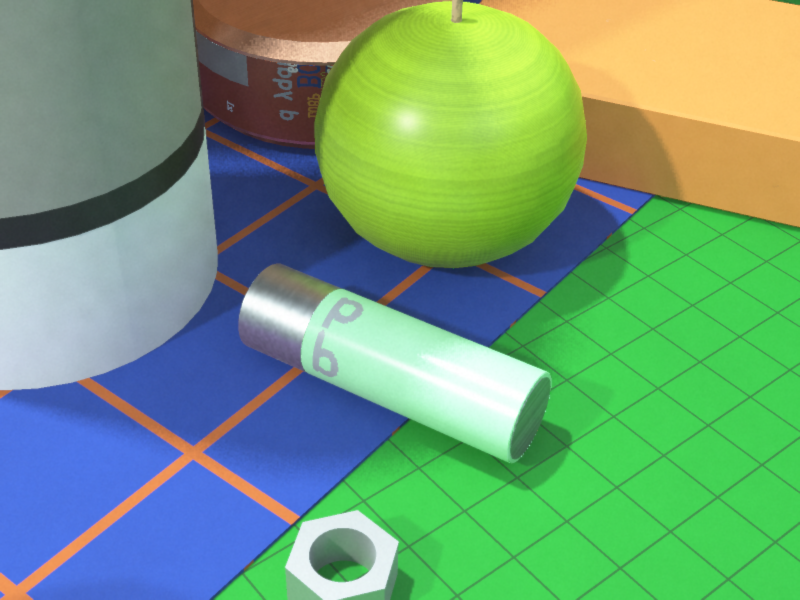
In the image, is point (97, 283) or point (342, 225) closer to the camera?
point (97, 283)

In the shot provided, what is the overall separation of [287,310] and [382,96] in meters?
0.053

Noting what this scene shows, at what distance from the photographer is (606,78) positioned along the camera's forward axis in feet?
1.071

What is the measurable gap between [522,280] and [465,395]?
66 mm

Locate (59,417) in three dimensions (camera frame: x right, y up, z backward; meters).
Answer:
(-0.076, -0.026, -0.259)

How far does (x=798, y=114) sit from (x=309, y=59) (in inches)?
5.28

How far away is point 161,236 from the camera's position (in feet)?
0.860

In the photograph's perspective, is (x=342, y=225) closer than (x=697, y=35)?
Yes

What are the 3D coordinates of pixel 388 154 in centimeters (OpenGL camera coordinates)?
(-0.3, 3.3, -26.5)

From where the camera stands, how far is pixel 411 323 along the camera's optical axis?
0.255 metres

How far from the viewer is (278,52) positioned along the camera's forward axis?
32.4 centimetres

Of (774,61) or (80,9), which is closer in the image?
(80,9)

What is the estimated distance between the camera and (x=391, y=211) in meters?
0.272

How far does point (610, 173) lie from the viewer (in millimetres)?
332

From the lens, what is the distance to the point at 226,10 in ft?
1.107

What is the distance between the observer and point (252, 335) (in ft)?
0.870

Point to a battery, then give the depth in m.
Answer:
(396, 361), 0.249 m

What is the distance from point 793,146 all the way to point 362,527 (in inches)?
6.34
